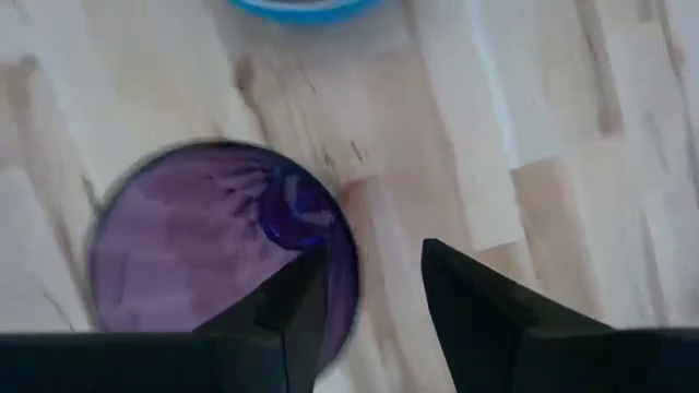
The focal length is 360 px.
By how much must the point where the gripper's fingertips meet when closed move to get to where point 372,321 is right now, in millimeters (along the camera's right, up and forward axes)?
(8, -80, 167)

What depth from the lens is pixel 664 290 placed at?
265mm

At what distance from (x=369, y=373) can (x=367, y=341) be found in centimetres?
2.8

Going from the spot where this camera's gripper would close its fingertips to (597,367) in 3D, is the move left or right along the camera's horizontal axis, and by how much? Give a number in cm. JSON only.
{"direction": "right", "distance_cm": 2.0}

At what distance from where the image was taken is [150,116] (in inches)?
10.50

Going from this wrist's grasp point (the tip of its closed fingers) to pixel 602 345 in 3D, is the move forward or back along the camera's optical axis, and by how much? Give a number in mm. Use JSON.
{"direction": "back", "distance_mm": 67}

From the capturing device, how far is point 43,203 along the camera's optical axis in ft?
0.911

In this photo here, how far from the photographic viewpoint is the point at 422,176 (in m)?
0.263

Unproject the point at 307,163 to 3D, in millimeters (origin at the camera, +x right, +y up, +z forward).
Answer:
(-31, 25, 265)

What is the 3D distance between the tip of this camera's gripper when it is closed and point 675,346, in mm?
78

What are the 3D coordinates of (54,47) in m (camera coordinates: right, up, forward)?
(-0.224, 0.112, 0.264)

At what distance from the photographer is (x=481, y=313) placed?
7.1 cm

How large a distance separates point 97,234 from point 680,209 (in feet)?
1.455

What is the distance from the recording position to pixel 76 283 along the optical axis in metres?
0.284

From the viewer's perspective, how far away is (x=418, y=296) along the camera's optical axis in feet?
0.895

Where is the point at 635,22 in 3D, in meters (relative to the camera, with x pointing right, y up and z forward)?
(0.201, 0.122, 0.245)

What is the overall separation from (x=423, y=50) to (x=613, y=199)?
179 millimetres

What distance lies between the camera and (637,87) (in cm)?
25.0

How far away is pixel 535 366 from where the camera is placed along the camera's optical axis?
54 mm

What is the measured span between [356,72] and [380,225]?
0.114 meters

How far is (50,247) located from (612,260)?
1.447ft

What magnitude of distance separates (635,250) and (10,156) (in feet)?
1.602
